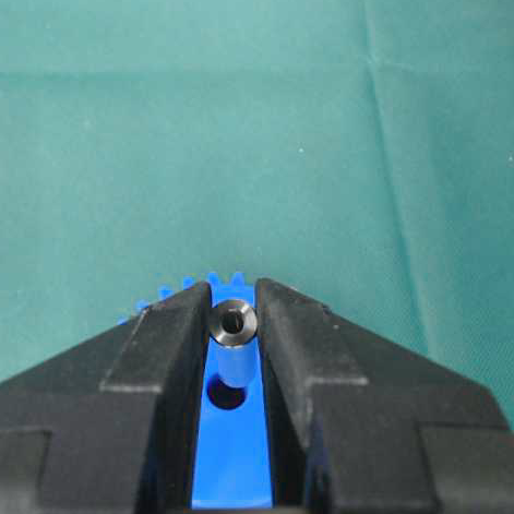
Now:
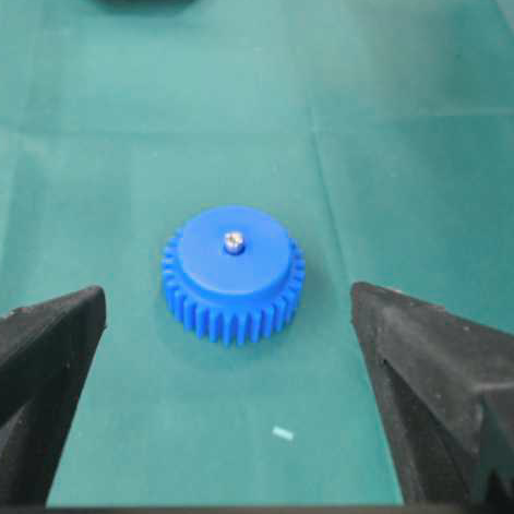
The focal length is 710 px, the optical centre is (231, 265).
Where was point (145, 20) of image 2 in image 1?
out of view
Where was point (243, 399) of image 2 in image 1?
out of view
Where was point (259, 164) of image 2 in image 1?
[270, 135]
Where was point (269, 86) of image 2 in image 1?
out of view
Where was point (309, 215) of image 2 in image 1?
[360, 249]
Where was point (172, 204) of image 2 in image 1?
[113, 231]
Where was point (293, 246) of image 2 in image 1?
hidden
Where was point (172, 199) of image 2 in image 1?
[113, 219]
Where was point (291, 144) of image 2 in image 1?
[330, 89]
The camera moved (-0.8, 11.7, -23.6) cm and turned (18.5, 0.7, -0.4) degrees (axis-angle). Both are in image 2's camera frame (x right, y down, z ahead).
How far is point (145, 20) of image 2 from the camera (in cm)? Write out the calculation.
Same point in image 1: out of view, so can't triangulate
Depth ≈ 62.7 cm
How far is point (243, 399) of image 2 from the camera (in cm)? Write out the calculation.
Same point in image 1: out of view, so can't triangulate
Depth ≈ 41.4 cm
